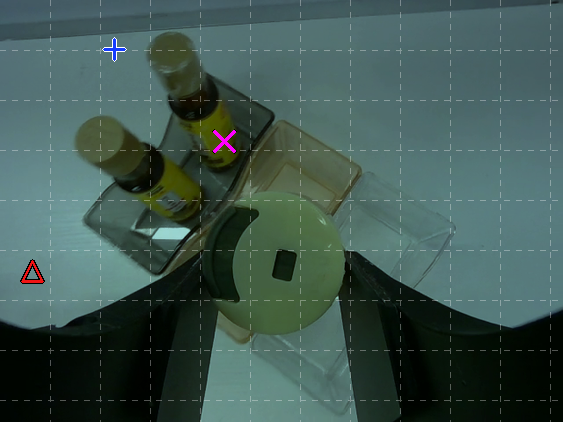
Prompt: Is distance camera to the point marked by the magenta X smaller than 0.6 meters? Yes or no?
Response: yes

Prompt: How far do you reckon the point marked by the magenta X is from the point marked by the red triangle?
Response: approx 0.227 meters

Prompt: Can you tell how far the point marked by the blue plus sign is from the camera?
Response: Its depth is about 0.380 meters.

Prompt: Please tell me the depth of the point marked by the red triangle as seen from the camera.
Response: About 0.328 meters from the camera.

